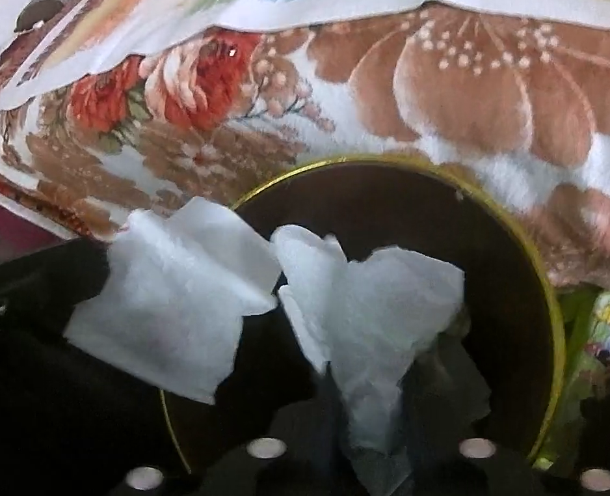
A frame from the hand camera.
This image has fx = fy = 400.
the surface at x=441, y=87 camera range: 209 mm
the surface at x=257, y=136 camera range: 295 mm
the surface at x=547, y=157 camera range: 203 mm
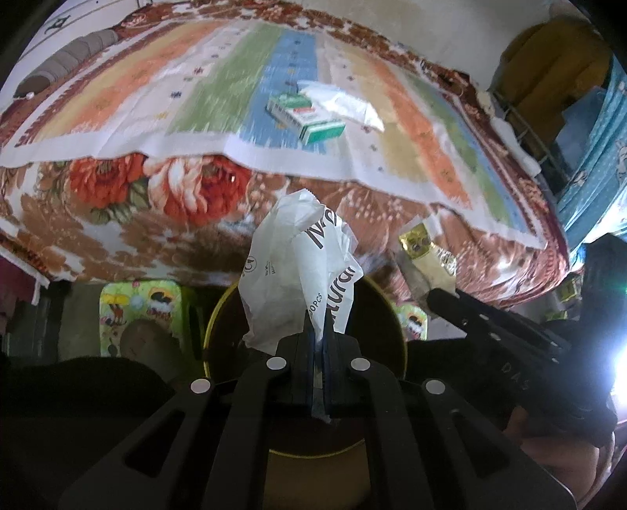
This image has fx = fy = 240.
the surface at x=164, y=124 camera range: 239 mm
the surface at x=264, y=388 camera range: 67 mm
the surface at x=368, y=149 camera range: 337 mm
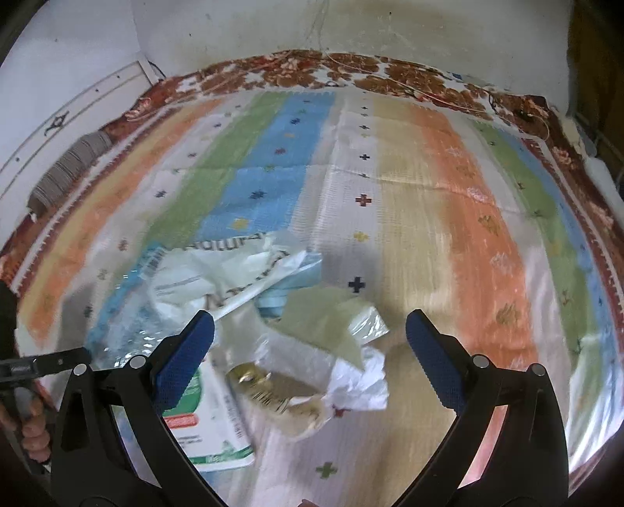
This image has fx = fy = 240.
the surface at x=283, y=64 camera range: 735 mm
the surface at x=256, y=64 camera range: 750 mm
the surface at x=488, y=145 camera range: 419 mm
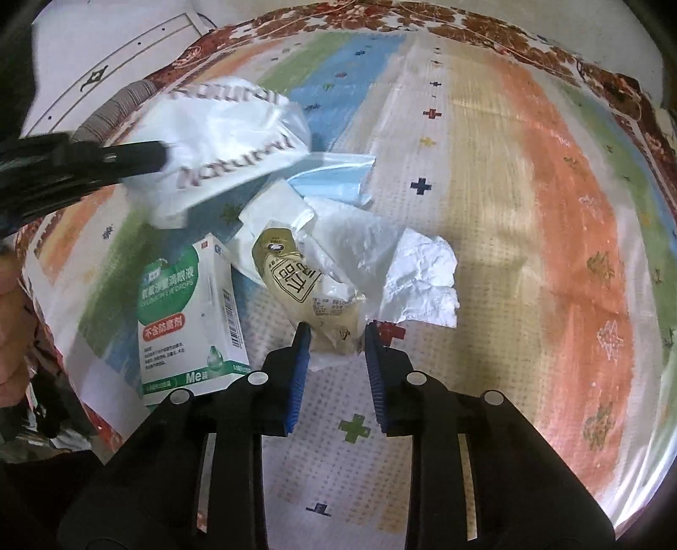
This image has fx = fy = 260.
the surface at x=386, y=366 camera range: 84 mm
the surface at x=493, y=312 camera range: 137 mm
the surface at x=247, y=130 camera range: 147 mm
